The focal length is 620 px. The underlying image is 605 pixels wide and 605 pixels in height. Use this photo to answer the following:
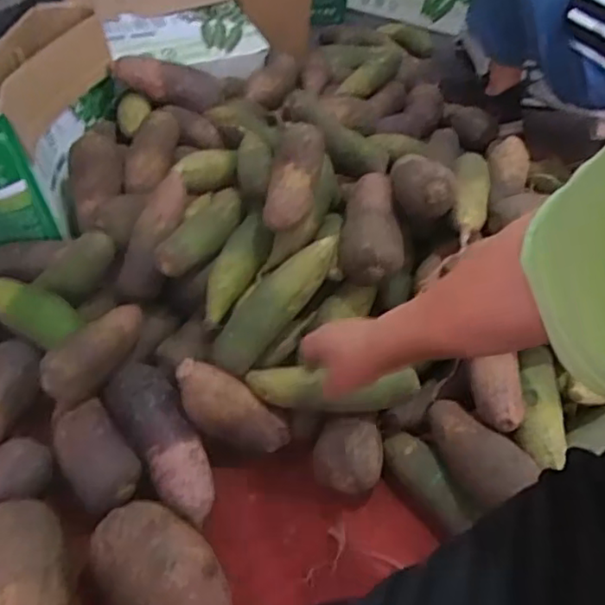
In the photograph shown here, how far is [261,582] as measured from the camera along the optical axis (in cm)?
64.8

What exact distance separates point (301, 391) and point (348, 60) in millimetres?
1155

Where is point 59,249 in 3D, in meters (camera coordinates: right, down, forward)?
(-0.353, -0.077, 0.892)

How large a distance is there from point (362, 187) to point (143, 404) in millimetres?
367

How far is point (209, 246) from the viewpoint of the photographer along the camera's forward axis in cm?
81.5

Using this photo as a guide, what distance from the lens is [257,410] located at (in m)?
0.705

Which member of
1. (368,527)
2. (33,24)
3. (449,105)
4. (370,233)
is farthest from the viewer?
(449,105)

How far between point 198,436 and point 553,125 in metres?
1.207

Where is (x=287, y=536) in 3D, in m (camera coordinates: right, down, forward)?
(-0.017, 0.257, 0.685)

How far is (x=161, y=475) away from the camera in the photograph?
65.4 centimetres

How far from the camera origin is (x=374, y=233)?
747 mm

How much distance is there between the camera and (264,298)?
73.6 cm

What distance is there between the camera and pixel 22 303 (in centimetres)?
75.2

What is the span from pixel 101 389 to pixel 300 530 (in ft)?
0.897

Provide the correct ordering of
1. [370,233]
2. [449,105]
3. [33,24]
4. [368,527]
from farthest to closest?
[449,105] > [33,24] > [370,233] > [368,527]

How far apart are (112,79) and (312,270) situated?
0.596 metres

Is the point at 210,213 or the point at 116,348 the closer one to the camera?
the point at 116,348

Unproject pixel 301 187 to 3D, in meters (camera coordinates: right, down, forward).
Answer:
(-0.002, -0.145, 0.786)

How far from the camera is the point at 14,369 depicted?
0.734 m

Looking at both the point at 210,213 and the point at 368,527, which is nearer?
the point at 368,527

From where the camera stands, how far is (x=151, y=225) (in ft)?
2.670

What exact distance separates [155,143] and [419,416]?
1.875ft

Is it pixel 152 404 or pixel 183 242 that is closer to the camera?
pixel 152 404
